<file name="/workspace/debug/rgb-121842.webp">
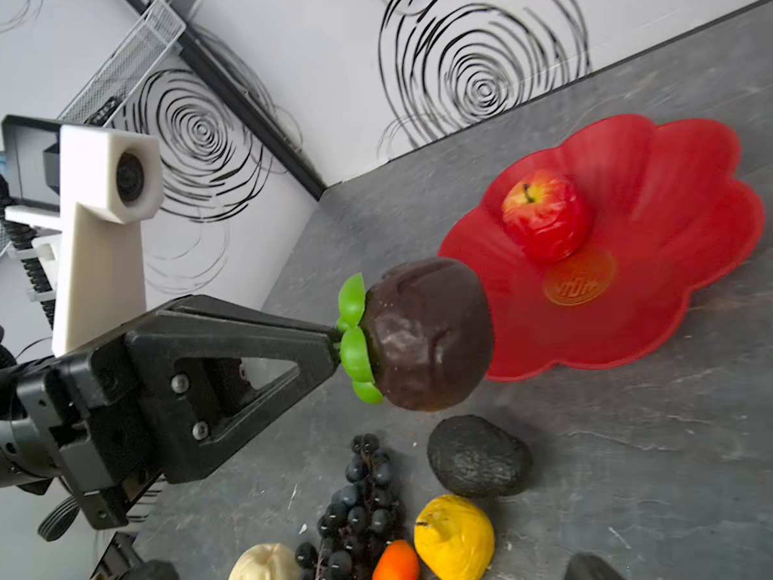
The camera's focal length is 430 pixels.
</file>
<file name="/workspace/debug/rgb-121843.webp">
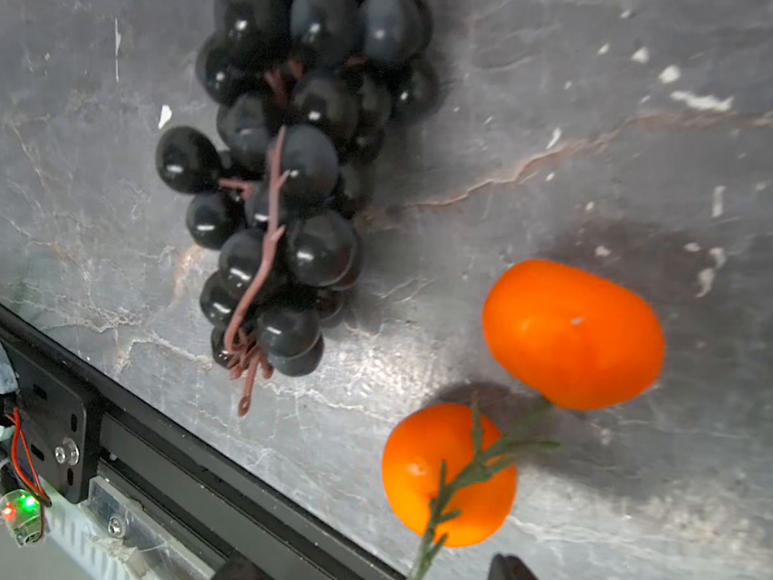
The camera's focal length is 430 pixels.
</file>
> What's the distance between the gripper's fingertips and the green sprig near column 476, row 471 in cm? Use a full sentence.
The green sprig near column 476, row 471 lies roughly 4.2 cm from the fingertips.
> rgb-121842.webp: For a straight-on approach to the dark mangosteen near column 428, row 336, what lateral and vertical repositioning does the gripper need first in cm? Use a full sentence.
Depth aside, aligning with the dark mangosteen near column 428, row 336 needs a move of 2.3 cm to the right and 1.6 cm up.
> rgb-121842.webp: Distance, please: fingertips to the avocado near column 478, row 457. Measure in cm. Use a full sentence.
The avocado near column 478, row 457 is located 22.3 cm from the end effector's fingertips.
